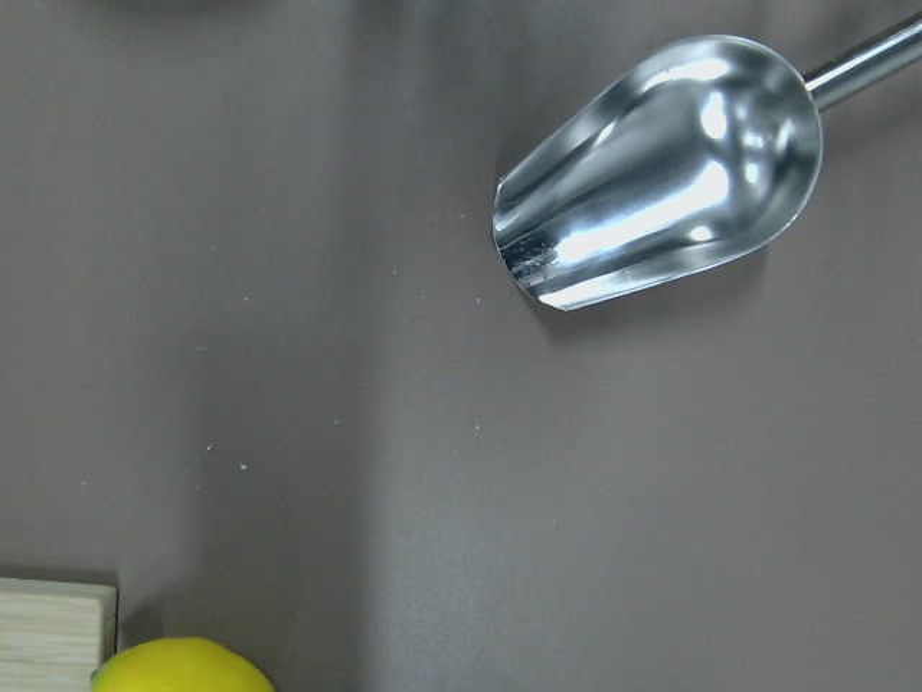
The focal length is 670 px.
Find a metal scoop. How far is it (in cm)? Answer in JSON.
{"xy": [686, 166], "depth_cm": 31.0}
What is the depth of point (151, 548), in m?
0.34
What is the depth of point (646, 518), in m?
0.34
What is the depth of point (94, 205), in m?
0.33
